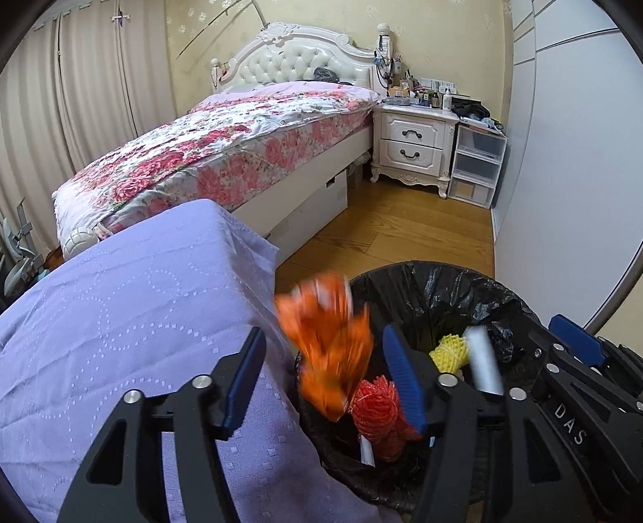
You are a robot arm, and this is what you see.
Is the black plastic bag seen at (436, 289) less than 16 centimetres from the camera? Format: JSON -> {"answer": false}
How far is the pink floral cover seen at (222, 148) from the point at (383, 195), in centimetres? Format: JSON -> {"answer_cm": 117.2}
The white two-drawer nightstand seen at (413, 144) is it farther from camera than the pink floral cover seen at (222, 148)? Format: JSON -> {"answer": true}
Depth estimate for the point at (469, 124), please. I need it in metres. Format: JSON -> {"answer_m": 1.145}
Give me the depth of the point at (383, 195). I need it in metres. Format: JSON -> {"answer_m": 1.577}
